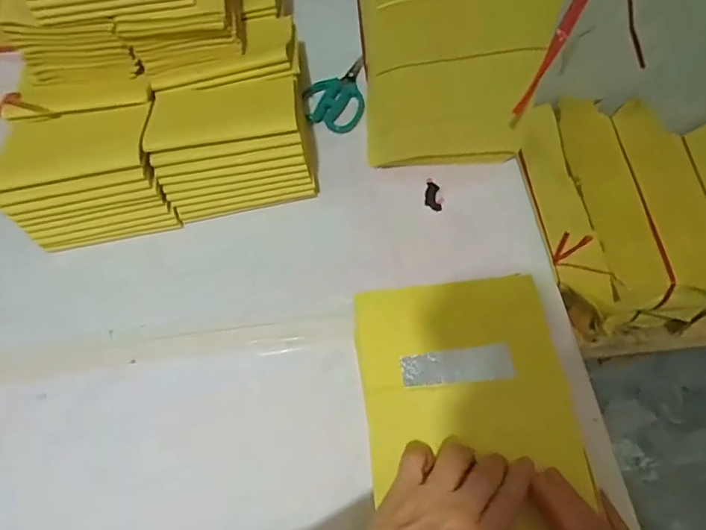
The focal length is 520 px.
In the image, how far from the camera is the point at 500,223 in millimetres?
585

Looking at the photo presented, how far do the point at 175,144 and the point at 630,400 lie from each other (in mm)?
1379

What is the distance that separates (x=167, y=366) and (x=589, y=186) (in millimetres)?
963

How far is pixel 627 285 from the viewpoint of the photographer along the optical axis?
1.07 m

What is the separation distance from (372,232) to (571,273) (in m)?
0.62

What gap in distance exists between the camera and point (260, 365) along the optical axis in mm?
604

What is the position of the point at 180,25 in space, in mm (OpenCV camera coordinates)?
(-189, -263, 575)

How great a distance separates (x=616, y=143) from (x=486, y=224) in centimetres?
80.5

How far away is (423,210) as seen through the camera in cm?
60.3

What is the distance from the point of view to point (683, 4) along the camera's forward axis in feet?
4.79

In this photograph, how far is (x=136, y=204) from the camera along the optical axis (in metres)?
0.62

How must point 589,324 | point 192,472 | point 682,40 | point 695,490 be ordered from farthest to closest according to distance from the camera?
1. point 682,40
2. point 695,490
3. point 589,324
4. point 192,472

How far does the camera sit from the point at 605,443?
48.6cm

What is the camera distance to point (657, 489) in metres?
1.31

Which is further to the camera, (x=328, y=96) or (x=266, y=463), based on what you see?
(x=328, y=96)

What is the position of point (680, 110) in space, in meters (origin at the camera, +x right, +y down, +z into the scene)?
(1.055, -0.497, 1.686)

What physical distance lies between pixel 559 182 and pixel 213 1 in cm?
85.9

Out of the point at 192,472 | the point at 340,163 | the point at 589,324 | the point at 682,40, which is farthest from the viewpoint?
the point at 682,40

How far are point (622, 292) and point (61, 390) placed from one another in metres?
1.00

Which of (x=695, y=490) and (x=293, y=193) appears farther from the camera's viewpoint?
(x=695, y=490)

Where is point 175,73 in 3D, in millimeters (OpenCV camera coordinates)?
(-206, -222, 606)

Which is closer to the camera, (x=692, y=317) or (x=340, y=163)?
(x=340, y=163)

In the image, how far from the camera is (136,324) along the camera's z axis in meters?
0.58
